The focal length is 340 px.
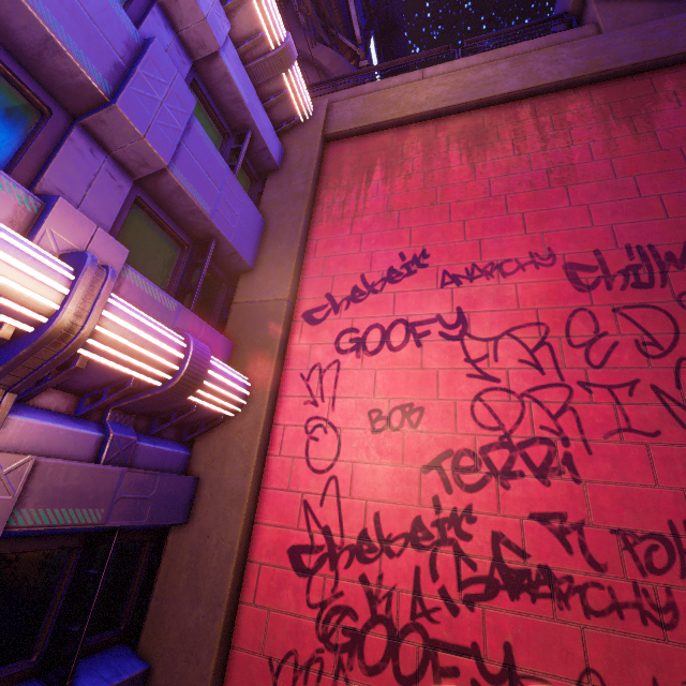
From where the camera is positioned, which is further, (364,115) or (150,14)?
(364,115)

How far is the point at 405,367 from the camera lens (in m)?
5.61

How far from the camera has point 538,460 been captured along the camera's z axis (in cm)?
452

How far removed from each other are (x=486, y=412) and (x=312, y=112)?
8643 mm

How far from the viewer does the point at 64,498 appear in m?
3.61

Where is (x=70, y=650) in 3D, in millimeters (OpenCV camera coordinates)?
(-3302, 3718, 4152)

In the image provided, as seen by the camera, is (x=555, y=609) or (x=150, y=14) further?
(x=150, y=14)

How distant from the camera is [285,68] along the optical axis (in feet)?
25.6

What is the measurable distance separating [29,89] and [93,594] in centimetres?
587

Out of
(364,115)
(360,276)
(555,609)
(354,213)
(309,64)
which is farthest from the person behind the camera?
(309,64)

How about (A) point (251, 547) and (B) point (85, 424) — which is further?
(A) point (251, 547)

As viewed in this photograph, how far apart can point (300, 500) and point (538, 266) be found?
534 cm

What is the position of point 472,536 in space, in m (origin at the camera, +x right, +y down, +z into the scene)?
(1.65, 2.47, 4.38)

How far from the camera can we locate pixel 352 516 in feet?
16.1

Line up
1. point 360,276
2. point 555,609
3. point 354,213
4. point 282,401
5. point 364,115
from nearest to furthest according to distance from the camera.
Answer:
point 555,609, point 282,401, point 360,276, point 354,213, point 364,115

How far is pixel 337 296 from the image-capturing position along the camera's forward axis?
6.62 metres

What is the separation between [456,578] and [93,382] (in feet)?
16.3

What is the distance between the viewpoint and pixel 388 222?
7039mm

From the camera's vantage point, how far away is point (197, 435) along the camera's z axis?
18.7ft

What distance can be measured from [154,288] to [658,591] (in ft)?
23.0

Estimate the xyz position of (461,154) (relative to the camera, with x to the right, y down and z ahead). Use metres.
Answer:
(2.50, -3.97, 7.24)

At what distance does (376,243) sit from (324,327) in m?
2.05

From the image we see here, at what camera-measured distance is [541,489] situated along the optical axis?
4375 millimetres
